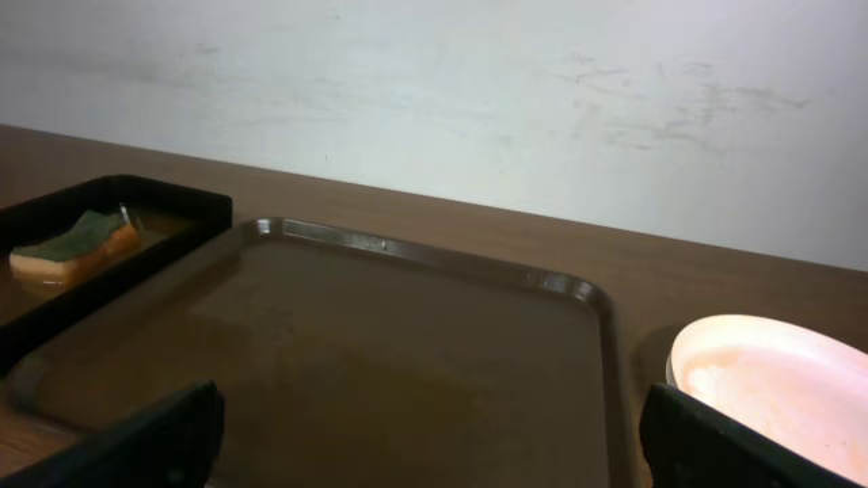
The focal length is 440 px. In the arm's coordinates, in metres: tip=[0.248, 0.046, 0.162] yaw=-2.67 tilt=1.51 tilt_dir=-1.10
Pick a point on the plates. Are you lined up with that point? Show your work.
Plates: pixel (780, 380)
Where the gripper would land if it went straight down: below the image
Error right in the image ≈ 0.284 m
Error up in the image ≈ 0.185 m
Image right, in the arm's axes = (cos(yaw), sin(yaw)) = (cos(-2.67), sin(-2.67)) = (-0.891, -0.454)
Image up, in the arm's axes = (-sin(yaw), cos(yaw)) = (0.454, -0.891)
Move = error right × image right + error up × image up = 0.284 × (-0.891, -0.454) + 0.185 × (0.454, -0.891) = (-0.169, -0.294) m
New position = tip + move = (0.248, 0.046) + (-0.169, -0.294) = (0.079, -0.248) m
Distance to move = √((-0.169)² + (-0.294)²) = 0.339 m
Lined up (within 0.02 m)? 0.339 ≥ 0.02, so no
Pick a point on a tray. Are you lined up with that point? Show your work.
Tray: pixel (407, 353)
Where the gripper would land if it went straight down: below the image
Error right in the image ≈ -0.009 m
Error up in the image ≈ 0.204 m
Image right, in the arm's axes = (cos(yaw), sin(yaw)) = (cos(-2.67), sin(-2.67)) = (-0.891, -0.454)
Image up, in the arm's axes = (-sin(yaw), cos(yaw)) = (0.454, -0.891)
Move = error right × image right + error up × image up = -0.009 × (-0.891, -0.454) + 0.204 × (0.454, -0.891) = (0.101, -0.178) m
New position = tip + move = (0.248, 0.046) + (0.101, -0.178) = (0.349, -0.132) m
Distance to move = √(0.101² + (-0.178)²) = 0.205 m
Lined up (within 0.02 m)? 0.205 ≥ 0.02, so no
